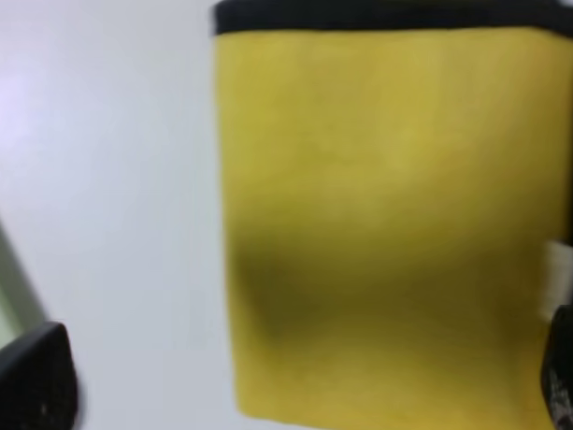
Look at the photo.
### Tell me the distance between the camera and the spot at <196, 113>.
Estimated at 21.9 cm.

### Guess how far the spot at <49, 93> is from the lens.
21.3 cm.

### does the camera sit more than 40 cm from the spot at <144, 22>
no

